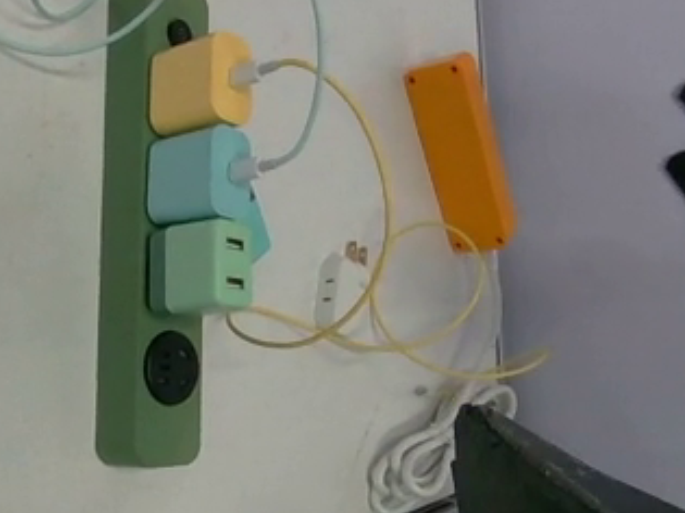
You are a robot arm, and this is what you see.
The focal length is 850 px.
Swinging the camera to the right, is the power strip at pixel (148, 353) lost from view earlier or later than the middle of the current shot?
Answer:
earlier
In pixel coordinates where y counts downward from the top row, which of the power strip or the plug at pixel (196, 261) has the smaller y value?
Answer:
the plug
